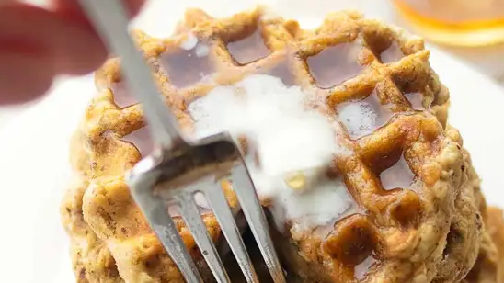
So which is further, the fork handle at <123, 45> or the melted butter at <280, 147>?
The melted butter.
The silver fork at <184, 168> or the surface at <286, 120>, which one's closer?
The silver fork at <184, 168>.
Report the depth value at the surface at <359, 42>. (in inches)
Around 14 inches.
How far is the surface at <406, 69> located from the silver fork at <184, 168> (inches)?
Around 3 inches.
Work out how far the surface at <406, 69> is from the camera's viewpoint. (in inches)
Around 13 inches.
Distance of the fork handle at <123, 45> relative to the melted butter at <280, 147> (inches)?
Around 3 inches.
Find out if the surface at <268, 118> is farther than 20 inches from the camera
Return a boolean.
False
